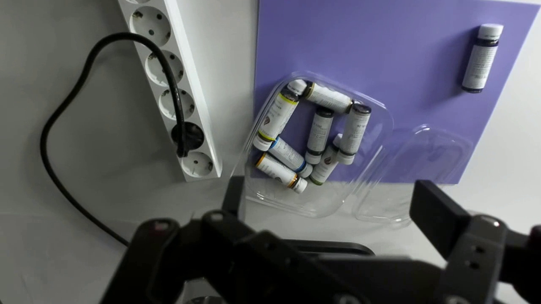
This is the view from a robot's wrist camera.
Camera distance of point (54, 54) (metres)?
0.358 m
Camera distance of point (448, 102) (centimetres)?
41.5 cm
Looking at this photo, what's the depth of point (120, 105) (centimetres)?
39.5 cm
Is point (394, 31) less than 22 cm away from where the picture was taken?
no
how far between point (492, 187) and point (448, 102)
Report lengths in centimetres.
19.2 cm
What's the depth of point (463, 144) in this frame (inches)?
17.8 in
